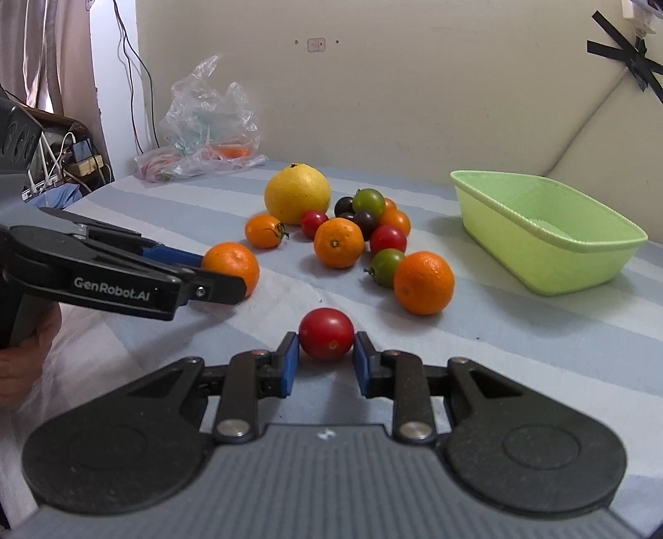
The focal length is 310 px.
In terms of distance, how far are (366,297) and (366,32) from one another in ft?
1.22

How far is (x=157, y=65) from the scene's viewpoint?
1.759 feet

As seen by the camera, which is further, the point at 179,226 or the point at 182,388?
the point at 179,226

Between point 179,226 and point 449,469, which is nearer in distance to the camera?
point 449,469

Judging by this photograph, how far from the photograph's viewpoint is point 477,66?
296 mm

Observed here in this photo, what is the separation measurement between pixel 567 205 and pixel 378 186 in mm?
252

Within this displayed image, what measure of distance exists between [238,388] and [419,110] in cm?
41.7

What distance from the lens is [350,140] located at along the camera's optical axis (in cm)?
44.8

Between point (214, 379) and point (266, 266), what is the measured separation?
0.17 m

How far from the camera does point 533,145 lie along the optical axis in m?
0.31

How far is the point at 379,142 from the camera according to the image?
1.402ft

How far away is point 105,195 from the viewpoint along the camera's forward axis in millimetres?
467

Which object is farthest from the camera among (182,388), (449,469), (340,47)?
(340,47)

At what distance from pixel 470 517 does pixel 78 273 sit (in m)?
0.14

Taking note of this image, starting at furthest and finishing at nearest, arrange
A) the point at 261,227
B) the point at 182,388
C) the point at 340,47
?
the point at 340,47 > the point at 261,227 > the point at 182,388

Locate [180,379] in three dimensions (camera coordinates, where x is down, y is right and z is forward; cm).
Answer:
(3.0, -4.0, 7.5)

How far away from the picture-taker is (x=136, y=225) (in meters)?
0.34

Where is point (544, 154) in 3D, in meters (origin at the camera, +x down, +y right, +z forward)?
(-0.151, 0.285, 0.309)

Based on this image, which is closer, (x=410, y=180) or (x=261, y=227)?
(x=261, y=227)

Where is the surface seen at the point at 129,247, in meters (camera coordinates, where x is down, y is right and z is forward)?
(-0.014, -0.125, 0.169)

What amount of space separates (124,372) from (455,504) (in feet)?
0.66

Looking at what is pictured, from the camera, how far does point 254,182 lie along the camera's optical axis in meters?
0.43

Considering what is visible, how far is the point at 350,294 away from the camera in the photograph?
0.22m
